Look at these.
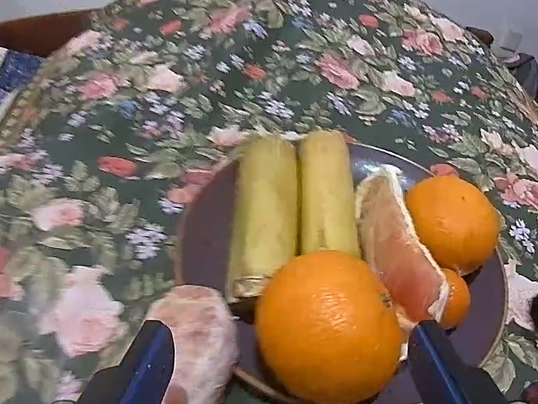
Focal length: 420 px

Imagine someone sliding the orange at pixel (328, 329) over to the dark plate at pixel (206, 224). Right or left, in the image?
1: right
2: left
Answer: 2
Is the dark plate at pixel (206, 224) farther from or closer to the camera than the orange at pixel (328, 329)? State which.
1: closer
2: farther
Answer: 2
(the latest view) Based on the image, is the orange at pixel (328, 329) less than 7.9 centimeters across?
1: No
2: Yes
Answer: 2
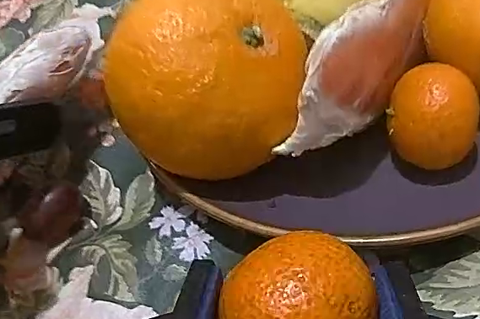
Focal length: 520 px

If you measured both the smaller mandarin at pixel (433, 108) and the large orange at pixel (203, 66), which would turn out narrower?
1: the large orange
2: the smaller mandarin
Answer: 2
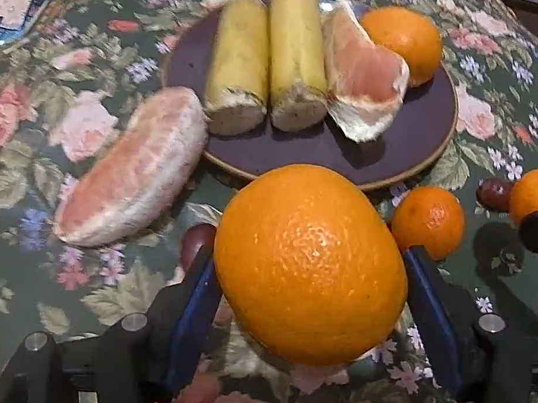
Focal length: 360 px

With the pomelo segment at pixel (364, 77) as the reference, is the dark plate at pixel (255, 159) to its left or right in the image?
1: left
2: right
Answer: 1
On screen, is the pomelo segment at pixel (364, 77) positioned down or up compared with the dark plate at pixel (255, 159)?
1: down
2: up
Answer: 2
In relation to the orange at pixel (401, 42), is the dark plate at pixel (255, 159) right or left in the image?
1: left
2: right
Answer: 1
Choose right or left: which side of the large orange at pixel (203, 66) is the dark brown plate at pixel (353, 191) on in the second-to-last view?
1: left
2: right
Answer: 2
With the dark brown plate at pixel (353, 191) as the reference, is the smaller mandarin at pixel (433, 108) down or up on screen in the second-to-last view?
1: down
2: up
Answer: 2
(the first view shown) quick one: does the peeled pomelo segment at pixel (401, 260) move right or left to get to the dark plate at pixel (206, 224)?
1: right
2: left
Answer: 2
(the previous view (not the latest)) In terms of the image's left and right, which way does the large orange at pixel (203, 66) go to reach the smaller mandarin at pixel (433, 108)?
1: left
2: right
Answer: 2
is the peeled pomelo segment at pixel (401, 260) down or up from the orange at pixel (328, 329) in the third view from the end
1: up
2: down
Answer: 1
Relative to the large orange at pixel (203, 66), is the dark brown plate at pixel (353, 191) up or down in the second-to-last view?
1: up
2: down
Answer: 2
